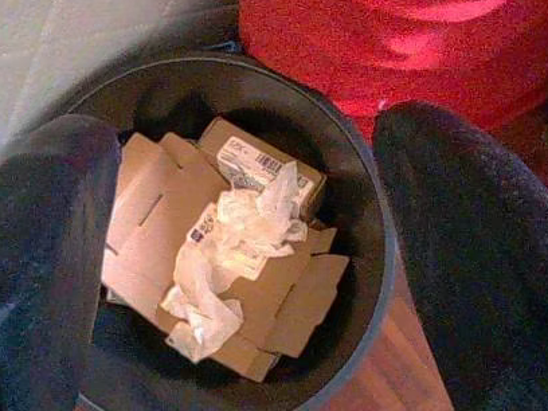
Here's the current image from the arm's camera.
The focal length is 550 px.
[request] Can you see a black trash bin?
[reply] Yes
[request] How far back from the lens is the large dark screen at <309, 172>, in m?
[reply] I can't tell, because I don't see any large dark screen.
